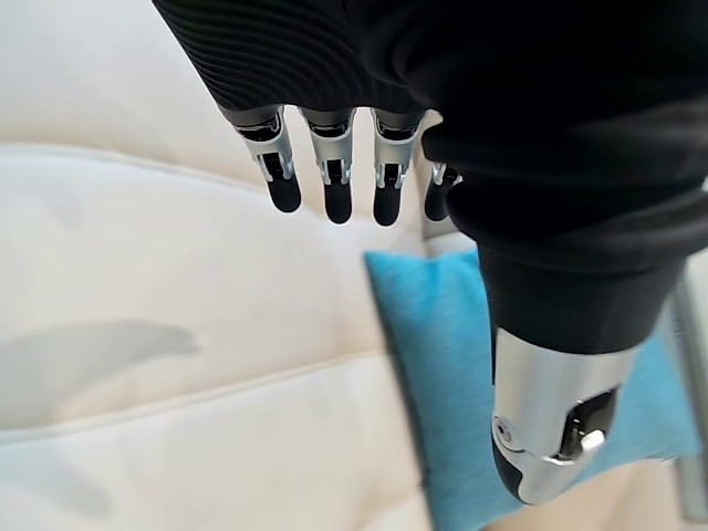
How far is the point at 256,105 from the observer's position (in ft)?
0.296

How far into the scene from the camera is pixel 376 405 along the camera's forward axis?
1.208 ft

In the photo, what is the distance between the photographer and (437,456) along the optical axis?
0.423 metres

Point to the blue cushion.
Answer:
(443,366)

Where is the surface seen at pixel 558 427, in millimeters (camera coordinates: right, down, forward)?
(41, 30, 73)

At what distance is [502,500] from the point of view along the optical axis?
423mm

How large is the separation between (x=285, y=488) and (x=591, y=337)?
0.275 meters

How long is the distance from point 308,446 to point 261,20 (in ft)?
0.962

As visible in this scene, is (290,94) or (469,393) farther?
(469,393)

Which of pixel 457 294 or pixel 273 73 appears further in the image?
pixel 457 294

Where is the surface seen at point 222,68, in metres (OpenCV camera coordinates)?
(-0.031, -0.048, 0.077)

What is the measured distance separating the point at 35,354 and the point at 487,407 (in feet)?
1.357

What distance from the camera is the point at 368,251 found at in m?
0.397

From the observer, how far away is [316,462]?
296mm

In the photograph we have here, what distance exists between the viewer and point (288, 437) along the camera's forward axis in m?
0.276

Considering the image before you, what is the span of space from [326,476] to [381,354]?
13.2 centimetres

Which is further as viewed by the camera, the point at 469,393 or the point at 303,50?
the point at 469,393

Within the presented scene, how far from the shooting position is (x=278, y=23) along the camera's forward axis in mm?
63
